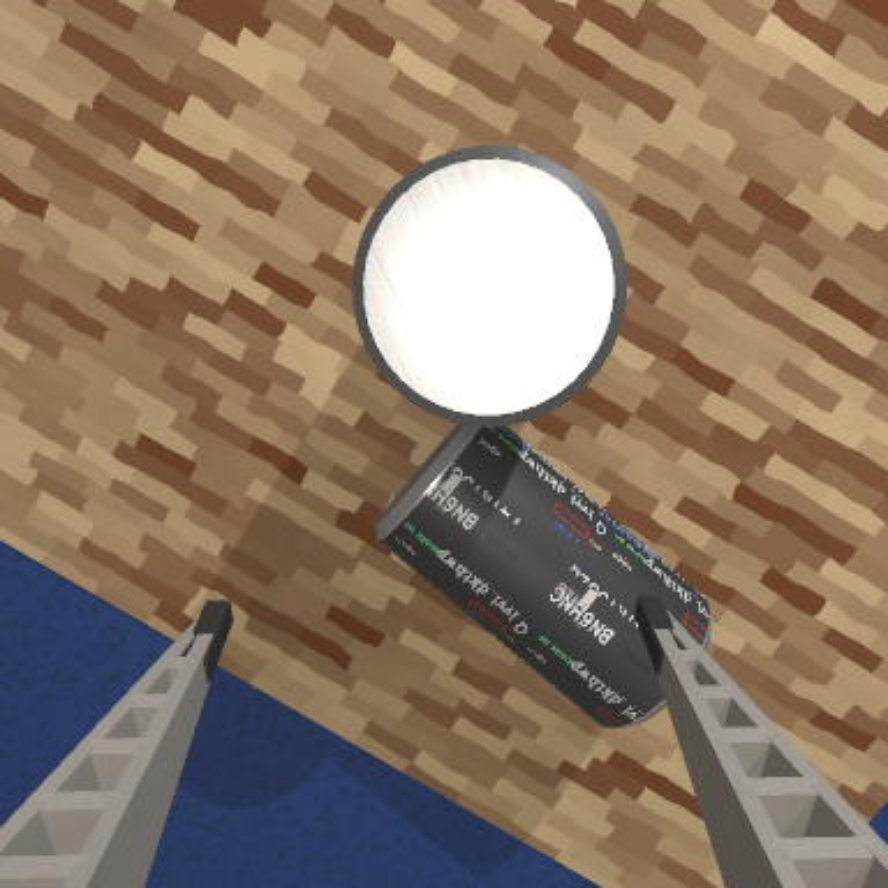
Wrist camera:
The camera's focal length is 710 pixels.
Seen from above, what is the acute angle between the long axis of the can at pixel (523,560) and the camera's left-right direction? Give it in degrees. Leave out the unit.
40
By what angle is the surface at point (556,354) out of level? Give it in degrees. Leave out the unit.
0
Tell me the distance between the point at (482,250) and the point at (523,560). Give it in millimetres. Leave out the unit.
111
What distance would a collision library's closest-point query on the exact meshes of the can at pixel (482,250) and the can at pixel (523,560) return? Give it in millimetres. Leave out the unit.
6
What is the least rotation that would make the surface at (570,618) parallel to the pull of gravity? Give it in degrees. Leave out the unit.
89
